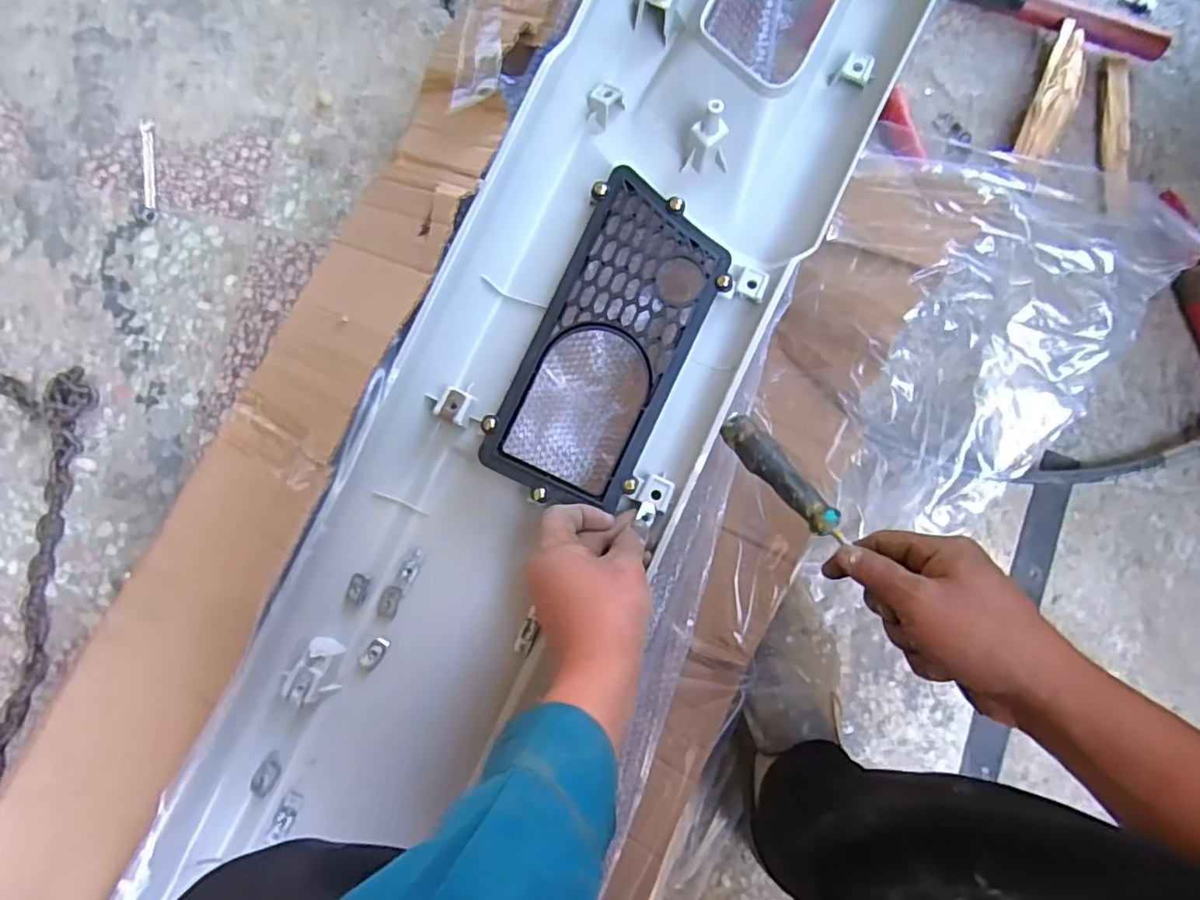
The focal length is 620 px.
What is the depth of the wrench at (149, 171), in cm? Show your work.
Opposite edges: (146, 119), (149, 221)
True size across the view: about 10.6 cm
Size in the image = sqrt((149 - 146)^2 + (221 - 119)^2) = 102 px
Distance = focal length * true size / size in the image = 620 * 10.6 / 102 = 64.4 cm
